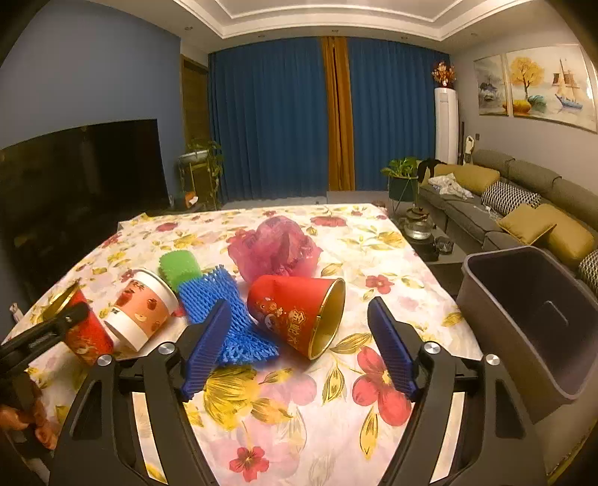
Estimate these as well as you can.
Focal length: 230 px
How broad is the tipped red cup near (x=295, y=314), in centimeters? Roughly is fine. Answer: 9 centimeters.
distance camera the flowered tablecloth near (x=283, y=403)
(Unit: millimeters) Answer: 159 millimeters.
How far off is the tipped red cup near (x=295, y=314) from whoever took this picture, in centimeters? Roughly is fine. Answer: 20 centimeters.
